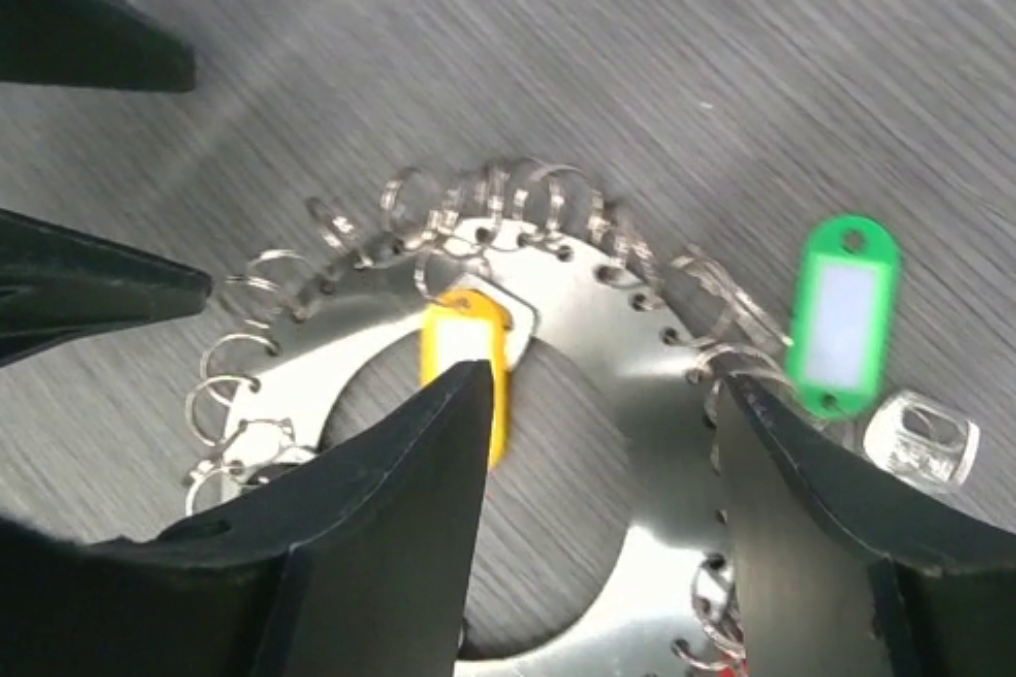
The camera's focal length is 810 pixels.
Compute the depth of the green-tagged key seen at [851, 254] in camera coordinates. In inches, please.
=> 7.5
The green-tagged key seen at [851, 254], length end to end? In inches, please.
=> 1.9
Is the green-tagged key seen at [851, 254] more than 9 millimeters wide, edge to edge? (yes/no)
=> yes
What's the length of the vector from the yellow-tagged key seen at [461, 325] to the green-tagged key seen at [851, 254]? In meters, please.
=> 0.096
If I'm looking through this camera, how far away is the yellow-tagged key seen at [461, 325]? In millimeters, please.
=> 202
